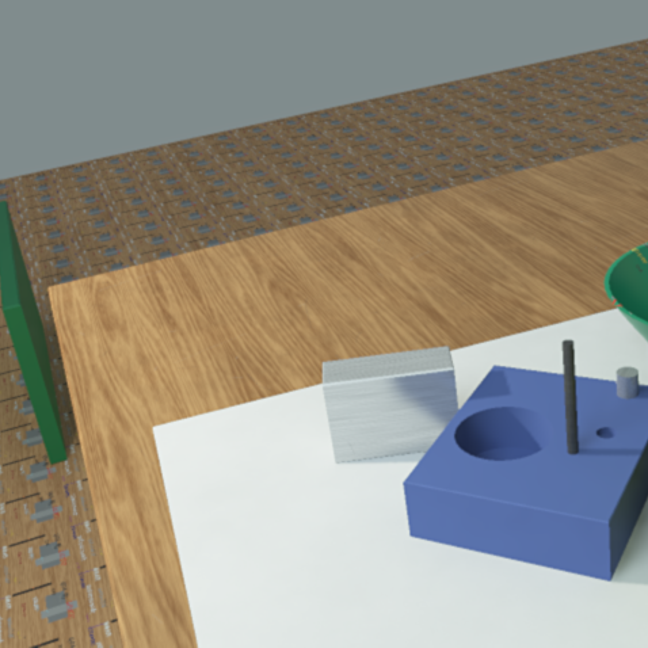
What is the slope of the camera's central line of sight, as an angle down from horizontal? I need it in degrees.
about 26 deg

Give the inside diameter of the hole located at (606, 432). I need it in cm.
about 1 centimeter

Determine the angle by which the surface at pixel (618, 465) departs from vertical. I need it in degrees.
about 90 deg

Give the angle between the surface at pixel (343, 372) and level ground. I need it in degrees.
about 0 deg

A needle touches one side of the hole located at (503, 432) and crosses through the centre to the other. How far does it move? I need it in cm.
about 5 centimeters

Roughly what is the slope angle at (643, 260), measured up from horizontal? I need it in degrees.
about 57 deg

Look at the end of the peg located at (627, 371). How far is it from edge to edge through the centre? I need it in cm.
about 1 centimeter

